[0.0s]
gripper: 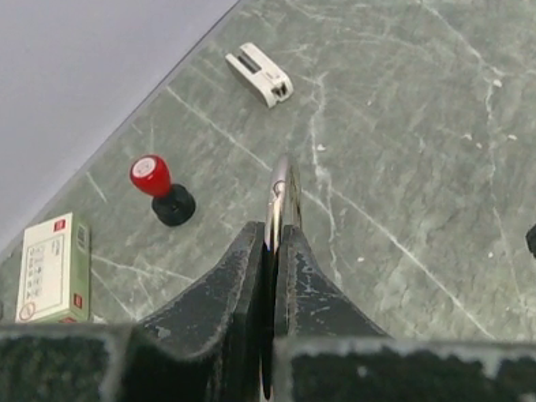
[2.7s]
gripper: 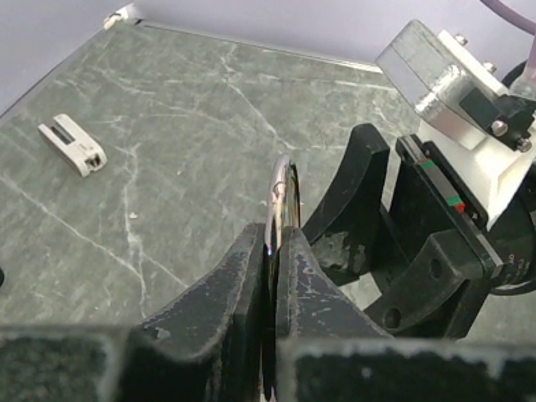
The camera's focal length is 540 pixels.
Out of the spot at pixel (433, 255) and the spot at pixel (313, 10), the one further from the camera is the spot at pixel (313, 10).
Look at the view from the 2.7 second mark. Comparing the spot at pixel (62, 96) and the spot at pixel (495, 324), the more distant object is the spot at pixel (62, 96).
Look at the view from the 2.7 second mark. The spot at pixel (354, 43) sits 79.4 cm from the camera.
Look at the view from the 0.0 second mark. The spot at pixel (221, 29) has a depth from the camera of 73.8 cm.
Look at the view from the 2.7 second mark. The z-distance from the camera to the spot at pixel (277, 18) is 82.0 cm.
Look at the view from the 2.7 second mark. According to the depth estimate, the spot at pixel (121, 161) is 66.9 cm from the camera.
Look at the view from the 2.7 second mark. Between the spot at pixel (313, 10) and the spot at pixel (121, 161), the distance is 36.0 cm.
